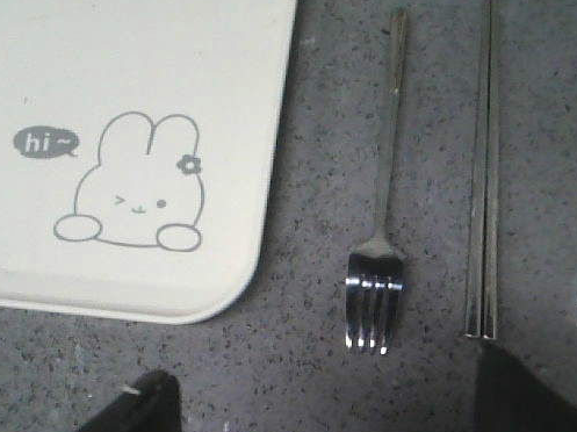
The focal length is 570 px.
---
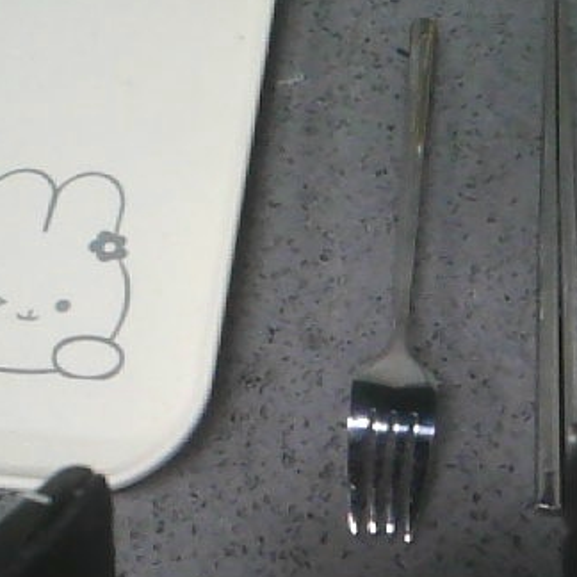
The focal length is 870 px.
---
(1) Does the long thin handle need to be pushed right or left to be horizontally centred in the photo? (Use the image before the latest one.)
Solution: left
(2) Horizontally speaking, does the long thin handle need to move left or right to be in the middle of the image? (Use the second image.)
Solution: left
